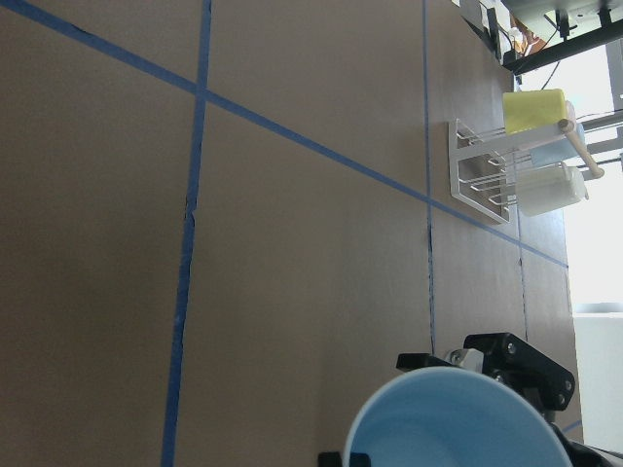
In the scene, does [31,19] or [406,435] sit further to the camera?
[31,19]

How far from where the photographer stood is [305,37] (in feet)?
1.591

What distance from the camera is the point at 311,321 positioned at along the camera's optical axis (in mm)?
438

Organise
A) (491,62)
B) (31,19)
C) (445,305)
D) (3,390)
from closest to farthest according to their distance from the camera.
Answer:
(3,390) → (31,19) → (445,305) → (491,62)

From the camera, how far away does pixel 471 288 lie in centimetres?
73.3

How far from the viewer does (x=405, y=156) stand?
0.621 meters

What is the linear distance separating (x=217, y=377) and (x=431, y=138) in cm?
49.8

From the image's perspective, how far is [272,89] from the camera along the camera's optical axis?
17.19 inches

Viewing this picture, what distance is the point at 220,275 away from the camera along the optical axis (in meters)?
0.364

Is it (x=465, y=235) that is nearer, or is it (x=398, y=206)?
(x=398, y=206)

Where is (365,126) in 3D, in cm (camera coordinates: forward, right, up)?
(55.3, 6.5, 13.4)

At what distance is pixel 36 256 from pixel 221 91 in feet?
0.659

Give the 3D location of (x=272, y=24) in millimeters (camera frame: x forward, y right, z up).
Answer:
(448, -40, 209)

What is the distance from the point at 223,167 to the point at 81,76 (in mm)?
123

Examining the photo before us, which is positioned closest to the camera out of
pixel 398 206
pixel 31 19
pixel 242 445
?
pixel 31 19

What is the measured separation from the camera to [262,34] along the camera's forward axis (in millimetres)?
435

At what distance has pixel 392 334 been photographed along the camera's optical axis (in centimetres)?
54.4

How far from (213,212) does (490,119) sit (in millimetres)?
724

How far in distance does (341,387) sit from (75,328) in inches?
10.67

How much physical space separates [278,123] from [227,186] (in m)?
0.097

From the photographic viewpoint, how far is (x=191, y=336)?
337 millimetres

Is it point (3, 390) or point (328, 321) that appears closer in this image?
point (3, 390)

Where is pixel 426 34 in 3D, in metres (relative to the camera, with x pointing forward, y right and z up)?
(0.722, 0.183, 0.322)
